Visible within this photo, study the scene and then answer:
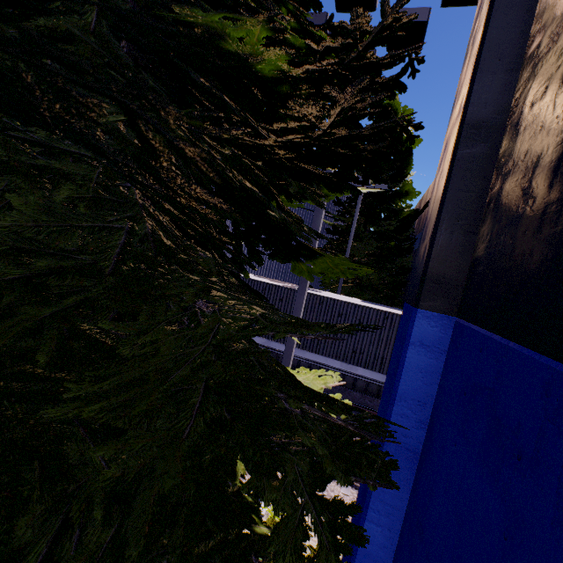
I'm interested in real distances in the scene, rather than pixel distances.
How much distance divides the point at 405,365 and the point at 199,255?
9.92ft

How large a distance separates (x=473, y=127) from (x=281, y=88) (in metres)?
2.43

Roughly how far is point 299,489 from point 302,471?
158 mm

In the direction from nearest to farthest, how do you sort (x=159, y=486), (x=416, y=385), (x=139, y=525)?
(x=139, y=525) → (x=159, y=486) → (x=416, y=385)

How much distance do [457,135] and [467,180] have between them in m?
0.61

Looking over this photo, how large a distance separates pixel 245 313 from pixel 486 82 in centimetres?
415

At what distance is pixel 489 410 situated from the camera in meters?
2.30

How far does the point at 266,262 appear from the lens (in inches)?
734

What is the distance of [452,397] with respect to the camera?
3107mm

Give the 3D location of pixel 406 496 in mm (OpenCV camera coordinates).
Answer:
(1680, 2883, 3773)

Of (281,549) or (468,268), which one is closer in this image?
(281,549)

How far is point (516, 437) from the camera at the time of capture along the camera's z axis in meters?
1.89

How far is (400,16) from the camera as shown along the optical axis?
1.92m

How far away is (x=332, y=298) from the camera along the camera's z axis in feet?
37.0

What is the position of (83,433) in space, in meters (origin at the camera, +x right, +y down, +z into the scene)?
(-1.46, 1.12, 2.08)

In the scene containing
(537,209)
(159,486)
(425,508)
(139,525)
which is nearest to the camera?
(139,525)

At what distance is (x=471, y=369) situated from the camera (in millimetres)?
2791

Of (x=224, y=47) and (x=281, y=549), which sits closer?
(x=281, y=549)

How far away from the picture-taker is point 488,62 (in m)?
3.44

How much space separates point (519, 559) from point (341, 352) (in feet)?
31.9

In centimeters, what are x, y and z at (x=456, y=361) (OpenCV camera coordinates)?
(201, 91, 322)

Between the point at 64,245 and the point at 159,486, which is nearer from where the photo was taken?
the point at 159,486

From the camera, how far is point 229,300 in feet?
6.43
